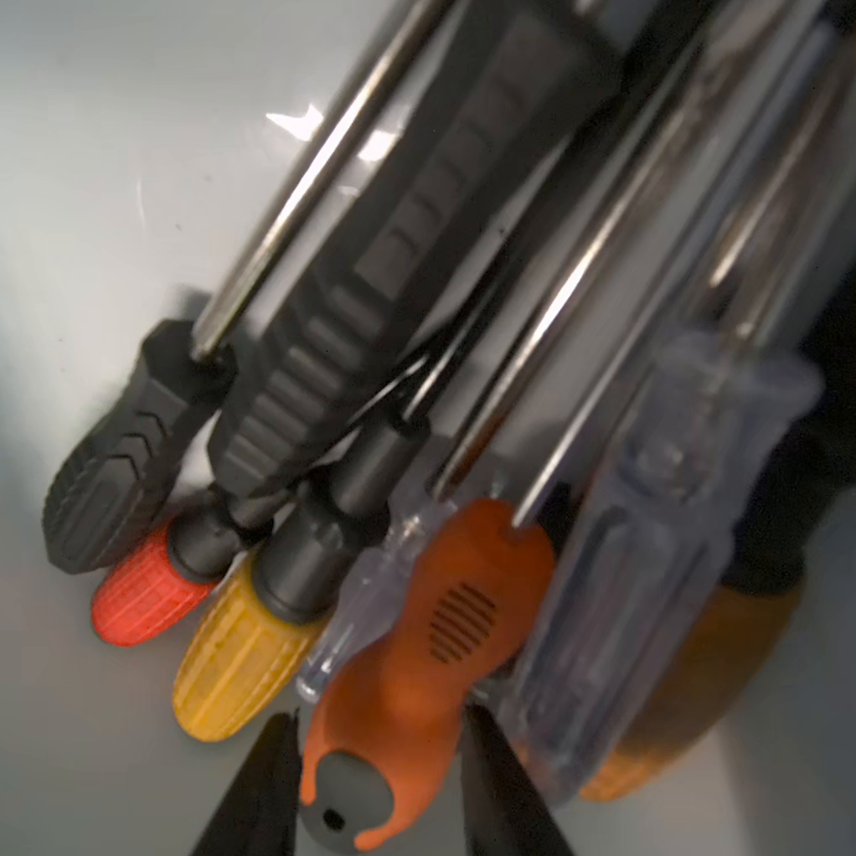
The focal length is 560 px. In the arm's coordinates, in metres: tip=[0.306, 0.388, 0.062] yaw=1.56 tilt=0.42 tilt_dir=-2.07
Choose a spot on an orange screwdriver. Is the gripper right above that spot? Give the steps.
Orange screwdriver: at (435, 632)
Going straight down, the gripper lands at: (407, 746)
Error right in the picture: about 0.003 m
Error up in the picture: about 0.019 m
Picture right, in the arm's axes = (cos(yaw), sin(yaw)) = (cos(1.56), sin(1.56)) = (0.011, 1.000)
Picture up, in the arm's axes = (-sin(yaw), cos(yaw)) = (-1.000, 0.011)
Move = error right * picture right + error up * picture up = 0.003 * (0.011, 1.000) + 0.019 * (-1.000, 0.011) = (-0.019, 0.003) m
Target = tip + move = (0.306, 0.388) + (-0.019, 0.003) = (0.287, 0.391) m
Length of the move = sqrt((-0.019)^2 + 0.003^2) = 0.019 m
Lined up (within 0.02 m)? 0.019 < 0.02, so yes
